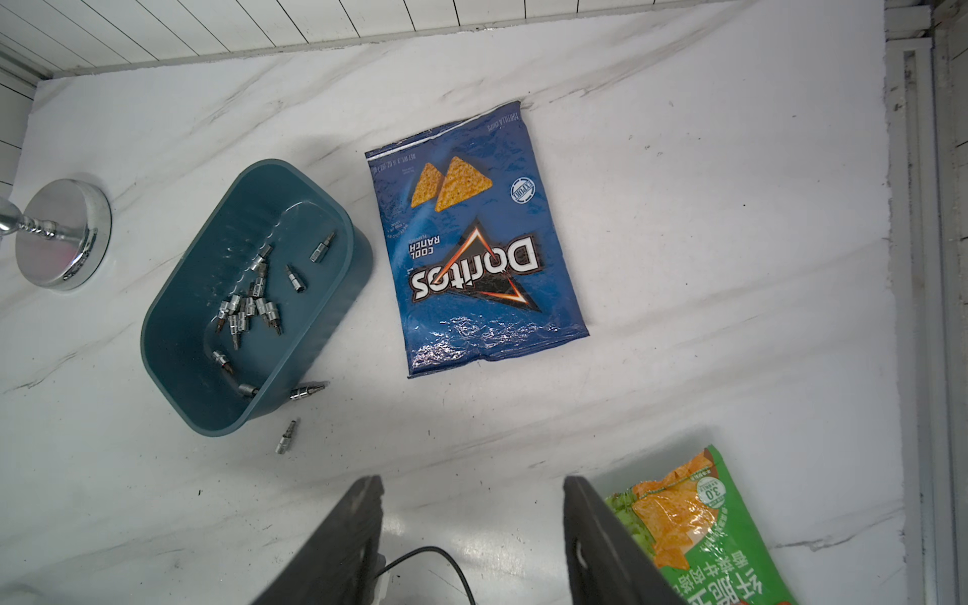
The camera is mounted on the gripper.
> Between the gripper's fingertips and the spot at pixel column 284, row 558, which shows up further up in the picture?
The gripper's fingertips.
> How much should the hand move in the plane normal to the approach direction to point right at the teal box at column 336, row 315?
0.14 m to the left and 0.08 m down.
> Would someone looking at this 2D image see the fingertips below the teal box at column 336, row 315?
Yes.
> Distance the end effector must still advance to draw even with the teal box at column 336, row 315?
About 0.24 m.
